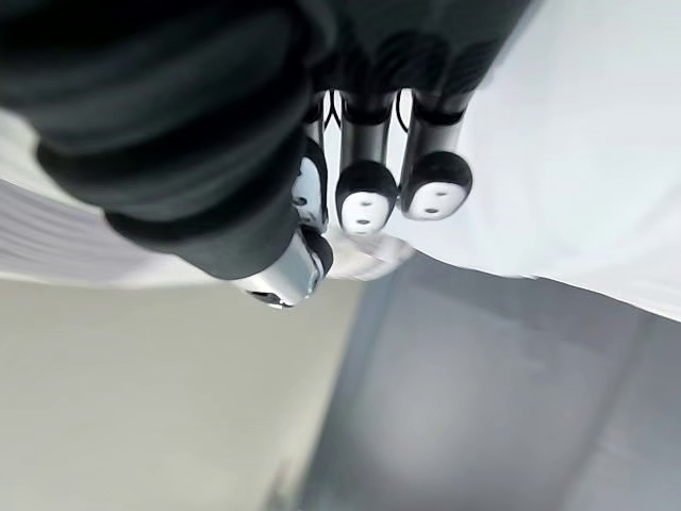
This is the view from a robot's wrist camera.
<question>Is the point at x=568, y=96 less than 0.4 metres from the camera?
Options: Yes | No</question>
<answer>Yes</answer>
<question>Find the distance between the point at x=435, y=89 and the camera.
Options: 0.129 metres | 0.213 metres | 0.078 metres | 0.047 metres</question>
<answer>0.078 metres</answer>
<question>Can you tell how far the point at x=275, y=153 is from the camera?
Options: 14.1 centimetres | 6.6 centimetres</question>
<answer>6.6 centimetres</answer>
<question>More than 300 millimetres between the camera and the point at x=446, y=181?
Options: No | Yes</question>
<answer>No</answer>
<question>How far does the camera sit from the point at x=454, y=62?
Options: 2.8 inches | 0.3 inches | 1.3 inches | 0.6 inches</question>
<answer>2.8 inches</answer>
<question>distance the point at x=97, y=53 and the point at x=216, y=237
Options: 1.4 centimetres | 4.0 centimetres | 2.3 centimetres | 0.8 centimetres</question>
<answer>4.0 centimetres</answer>
